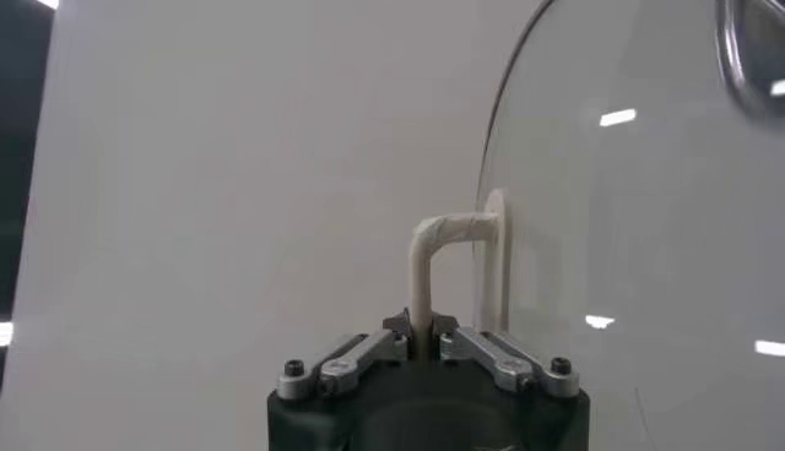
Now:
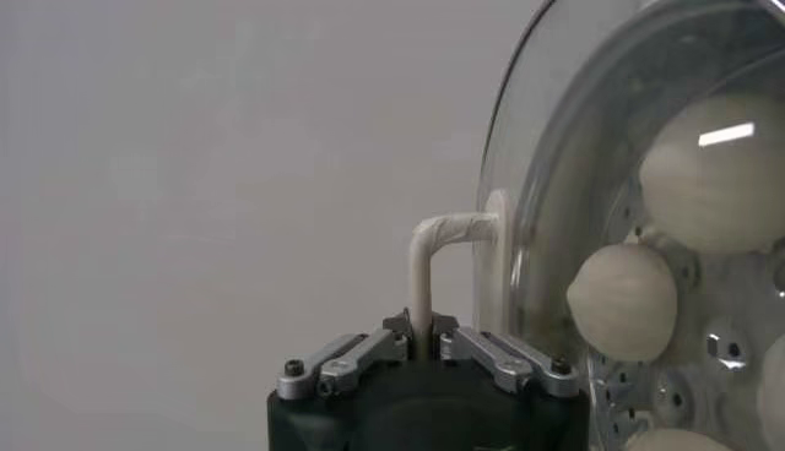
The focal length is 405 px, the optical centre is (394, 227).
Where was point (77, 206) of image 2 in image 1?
[295, 75]
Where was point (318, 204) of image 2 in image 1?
[494, 44]
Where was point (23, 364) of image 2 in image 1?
[262, 202]
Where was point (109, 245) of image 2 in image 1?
[319, 102]
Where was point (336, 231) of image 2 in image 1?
[513, 66]
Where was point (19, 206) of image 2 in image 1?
[256, 83]
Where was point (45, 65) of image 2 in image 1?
out of view
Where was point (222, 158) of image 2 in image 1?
[406, 18]
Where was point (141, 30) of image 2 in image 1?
out of view
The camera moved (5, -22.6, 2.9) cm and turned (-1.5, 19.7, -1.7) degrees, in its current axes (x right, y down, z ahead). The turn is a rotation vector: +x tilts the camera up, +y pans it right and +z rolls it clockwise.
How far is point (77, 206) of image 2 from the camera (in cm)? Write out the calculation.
Match in image 1: (295, 75)
Lens distortion: small
With the camera's turn undone = (295, 75) rotated by (1.5, -19.7, 1.7) degrees = (130, 31)
Disparity in y = 31 - 206 = -175 px
Pixels from centre = 31 - 227 = -196 px
Depth = (focal length × move down - pixels from centre × move ahead) / disparity = (405 × (-22.6) - (-196) × 2.9) / (-175) = (-9153 - (-568.4)) / (-175) = -8584.6 / (-175) = 49.1 cm
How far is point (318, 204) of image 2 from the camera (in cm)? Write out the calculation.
Match in image 1: (494, 44)
Lens distortion: small
With the camera's turn undone = (494, 44) rotated by (1.5, -19.7, 1.7) degrees = (358, 37)
Disparity in y = 37 - 204 = -167 px
Pixels from centre = 37 - 227 = -190 px
Depth = (focal length × move down - pixels from centre × move ahead) / disparity = (405 × (-22.6) - (-190) × 2.9) / (-167) = (-9153 - (-551)) / (-167) = -8602 / (-167) = 51.5 cm
